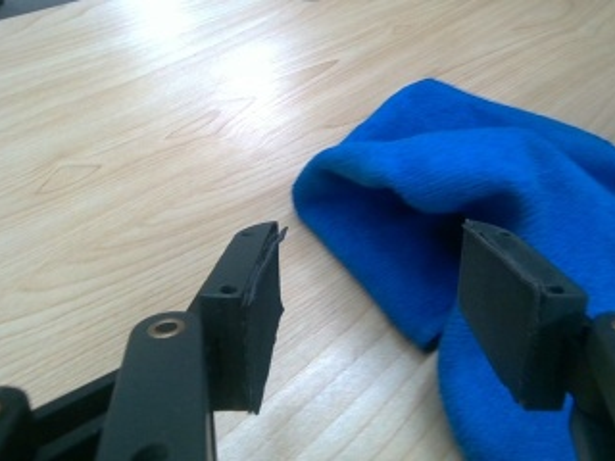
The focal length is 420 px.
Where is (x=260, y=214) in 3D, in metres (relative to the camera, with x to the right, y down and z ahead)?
(-0.023, -0.008, 0.206)

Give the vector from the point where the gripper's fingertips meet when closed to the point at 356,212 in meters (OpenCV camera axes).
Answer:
(0.008, -0.016, 0.083)

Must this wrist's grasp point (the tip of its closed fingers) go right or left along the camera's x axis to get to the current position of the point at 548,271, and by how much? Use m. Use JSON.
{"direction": "right", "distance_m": 0.029}

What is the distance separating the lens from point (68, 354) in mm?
161

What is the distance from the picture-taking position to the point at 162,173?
0.221 metres

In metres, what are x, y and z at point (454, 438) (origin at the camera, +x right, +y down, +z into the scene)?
(0.052, 0.074, 0.145)

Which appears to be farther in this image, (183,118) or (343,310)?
(183,118)

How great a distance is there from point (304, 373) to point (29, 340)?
106 mm

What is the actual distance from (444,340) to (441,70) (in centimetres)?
21.3

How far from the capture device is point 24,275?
0.597 ft

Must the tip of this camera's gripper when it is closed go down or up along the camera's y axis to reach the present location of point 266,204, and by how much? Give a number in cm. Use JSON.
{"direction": "up", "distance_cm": 2.0}

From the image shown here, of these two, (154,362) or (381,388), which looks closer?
(154,362)

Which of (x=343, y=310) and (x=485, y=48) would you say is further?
(x=485, y=48)

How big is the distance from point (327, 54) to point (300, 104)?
6.3 centimetres

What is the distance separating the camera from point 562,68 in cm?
30.1

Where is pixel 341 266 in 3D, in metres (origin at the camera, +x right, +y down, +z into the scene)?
(0.015, 0.016, 0.189)

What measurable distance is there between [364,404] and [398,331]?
33 mm

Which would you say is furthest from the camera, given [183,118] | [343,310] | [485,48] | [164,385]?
[485,48]

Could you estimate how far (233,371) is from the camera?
7.4cm

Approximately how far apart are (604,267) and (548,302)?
12.7 centimetres

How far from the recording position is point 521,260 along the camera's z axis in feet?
0.257

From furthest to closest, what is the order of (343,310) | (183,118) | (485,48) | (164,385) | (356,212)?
(485,48)
(183,118)
(356,212)
(343,310)
(164,385)

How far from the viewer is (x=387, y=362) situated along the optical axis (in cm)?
16.2

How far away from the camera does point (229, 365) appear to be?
7.4 cm

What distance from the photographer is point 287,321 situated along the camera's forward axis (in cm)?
17.2

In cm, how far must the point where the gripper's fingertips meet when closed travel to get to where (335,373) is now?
6.6

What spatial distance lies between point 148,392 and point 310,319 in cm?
11.9
